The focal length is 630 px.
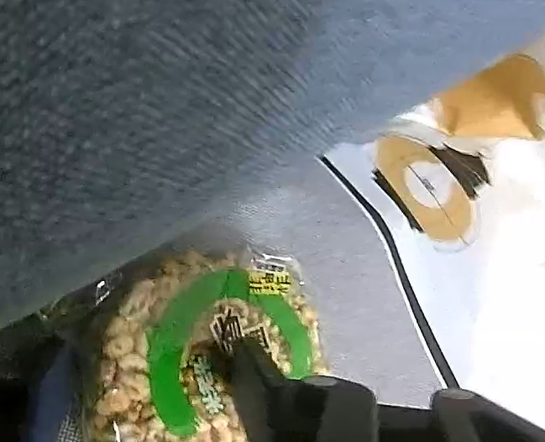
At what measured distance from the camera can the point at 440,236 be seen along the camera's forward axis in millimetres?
279

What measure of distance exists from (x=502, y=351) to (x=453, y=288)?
5.3 centimetres

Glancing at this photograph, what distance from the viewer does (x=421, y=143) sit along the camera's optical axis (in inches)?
11.91

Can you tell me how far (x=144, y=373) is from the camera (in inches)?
6.11

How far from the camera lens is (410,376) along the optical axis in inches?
9.74

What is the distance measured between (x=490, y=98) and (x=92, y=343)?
248 mm

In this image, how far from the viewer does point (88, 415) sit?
0.497 ft

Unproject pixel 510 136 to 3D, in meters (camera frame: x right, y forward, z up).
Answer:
(0.133, 0.328, 0.045)

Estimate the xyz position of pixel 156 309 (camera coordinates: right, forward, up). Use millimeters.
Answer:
(-30, 163, -23)

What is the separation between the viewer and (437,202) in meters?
0.287

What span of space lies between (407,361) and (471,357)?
0.041m

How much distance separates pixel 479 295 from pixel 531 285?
75 mm

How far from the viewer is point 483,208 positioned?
30.1 cm

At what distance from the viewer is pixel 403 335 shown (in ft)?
0.826

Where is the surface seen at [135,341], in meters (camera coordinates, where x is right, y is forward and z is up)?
(-0.035, 0.157, -0.032)

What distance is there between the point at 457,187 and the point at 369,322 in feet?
0.304

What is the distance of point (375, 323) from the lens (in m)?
0.245
